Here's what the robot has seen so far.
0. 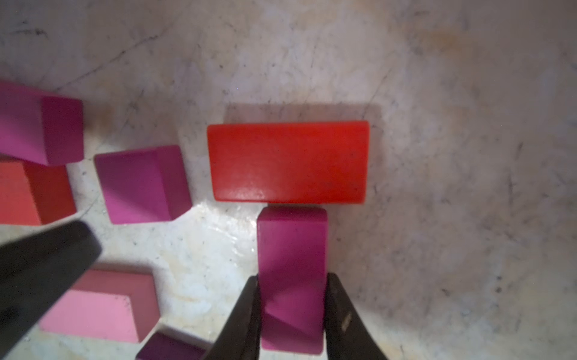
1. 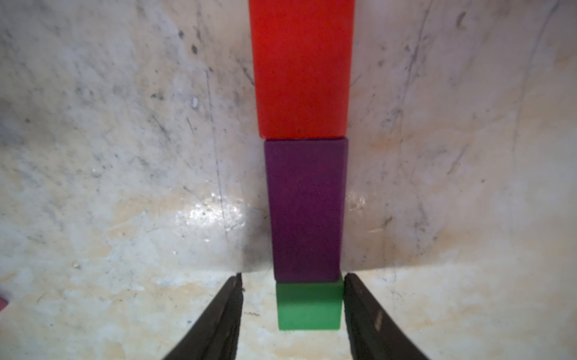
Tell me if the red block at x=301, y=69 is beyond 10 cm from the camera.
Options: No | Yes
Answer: No
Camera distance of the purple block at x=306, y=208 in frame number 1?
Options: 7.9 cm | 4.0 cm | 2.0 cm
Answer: 7.9 cm
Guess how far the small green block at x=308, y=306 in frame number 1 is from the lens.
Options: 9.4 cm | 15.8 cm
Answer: 9.4 cm
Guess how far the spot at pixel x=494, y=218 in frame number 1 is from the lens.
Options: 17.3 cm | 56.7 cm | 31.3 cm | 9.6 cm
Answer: 9.6 cm
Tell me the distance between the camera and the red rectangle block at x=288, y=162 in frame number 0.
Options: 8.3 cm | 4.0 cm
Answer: 8.3 cm
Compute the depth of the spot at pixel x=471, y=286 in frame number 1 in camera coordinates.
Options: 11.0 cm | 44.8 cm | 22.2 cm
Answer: 11.0 cm
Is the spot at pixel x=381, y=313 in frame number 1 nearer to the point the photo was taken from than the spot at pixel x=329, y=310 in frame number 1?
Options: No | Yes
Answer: Yes
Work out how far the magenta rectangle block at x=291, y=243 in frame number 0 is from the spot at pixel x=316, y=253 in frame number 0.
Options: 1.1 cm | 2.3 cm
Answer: 1.1 cm
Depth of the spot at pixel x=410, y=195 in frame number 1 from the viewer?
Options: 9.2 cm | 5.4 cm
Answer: 9.2 cm
